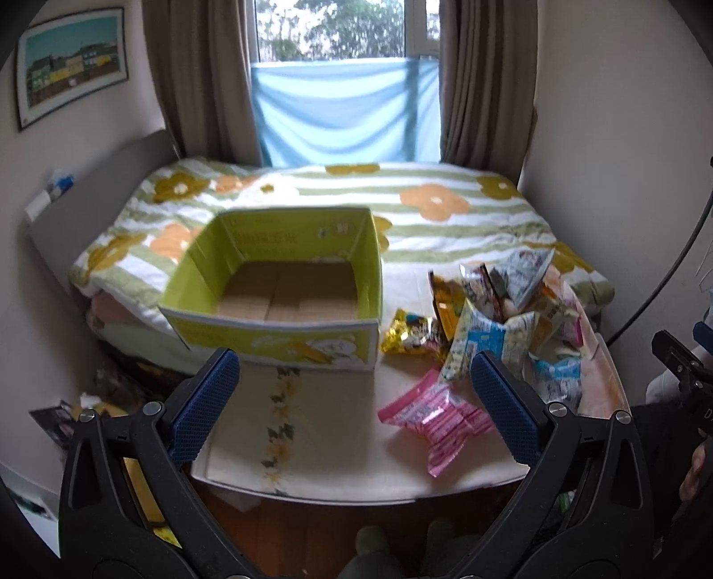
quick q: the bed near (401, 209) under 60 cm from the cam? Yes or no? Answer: No.
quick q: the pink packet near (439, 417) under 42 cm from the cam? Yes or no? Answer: Yes.
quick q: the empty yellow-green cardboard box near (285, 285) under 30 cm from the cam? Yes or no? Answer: No.
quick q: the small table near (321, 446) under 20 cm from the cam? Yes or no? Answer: No.
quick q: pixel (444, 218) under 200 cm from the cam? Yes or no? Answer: Yes.
